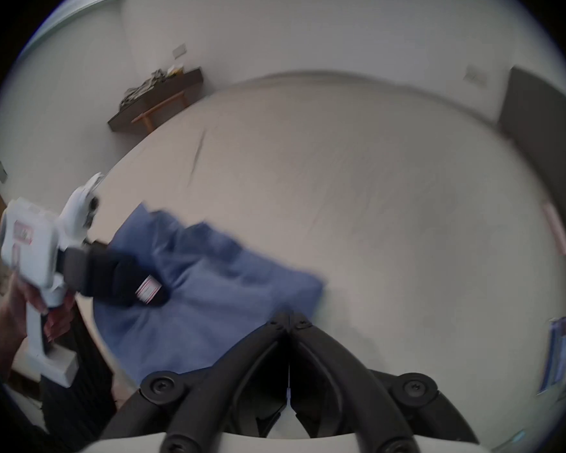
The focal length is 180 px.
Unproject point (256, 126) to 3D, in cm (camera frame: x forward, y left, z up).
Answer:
(44.6, 7.3, 27.0)

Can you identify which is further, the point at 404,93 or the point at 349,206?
the point at 404,93

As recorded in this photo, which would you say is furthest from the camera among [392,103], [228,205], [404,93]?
[404,93]

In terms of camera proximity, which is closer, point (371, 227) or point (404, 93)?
point (371, 227)

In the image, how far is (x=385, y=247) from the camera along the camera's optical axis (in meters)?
0.198

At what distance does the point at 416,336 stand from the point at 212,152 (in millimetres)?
500

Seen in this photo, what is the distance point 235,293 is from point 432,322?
0.216m

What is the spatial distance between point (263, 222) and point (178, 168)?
0.305 m

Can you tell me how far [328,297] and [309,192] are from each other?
0.153m

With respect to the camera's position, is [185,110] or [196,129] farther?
[185,110]

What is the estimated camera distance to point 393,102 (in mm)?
502

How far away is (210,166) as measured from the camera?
358 mm

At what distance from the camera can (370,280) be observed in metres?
0.179

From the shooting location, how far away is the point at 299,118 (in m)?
0.443

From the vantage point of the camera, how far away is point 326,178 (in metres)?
0.281

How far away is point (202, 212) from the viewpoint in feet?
0.914

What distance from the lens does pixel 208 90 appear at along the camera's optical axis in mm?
1249

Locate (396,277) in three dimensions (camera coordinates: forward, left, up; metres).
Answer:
(0.175, -0.128, -0.057)

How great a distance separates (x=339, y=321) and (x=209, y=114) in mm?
825

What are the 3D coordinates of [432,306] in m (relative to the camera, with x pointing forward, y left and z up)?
(0.146, -0.167, -0.088)

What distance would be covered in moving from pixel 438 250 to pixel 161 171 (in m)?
0.598

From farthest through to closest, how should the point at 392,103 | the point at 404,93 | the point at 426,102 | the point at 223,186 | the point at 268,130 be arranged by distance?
the point at 404,93, the point at 426,102, the point at 392,103, the point at 268,130, the point at 223,186

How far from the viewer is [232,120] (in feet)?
1.712
